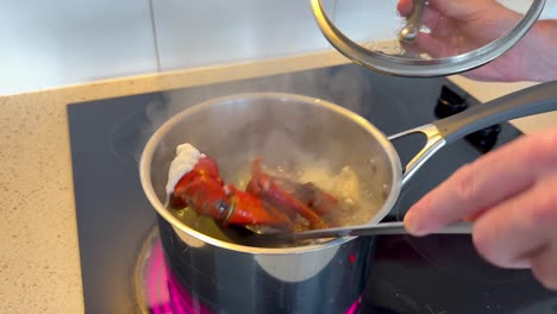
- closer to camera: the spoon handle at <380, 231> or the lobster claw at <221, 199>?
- The spoon handle.
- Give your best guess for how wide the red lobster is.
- About 0.052 metres.
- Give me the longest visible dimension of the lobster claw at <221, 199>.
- About 0.091 metres.
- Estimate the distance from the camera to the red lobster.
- About 0.658 metres.
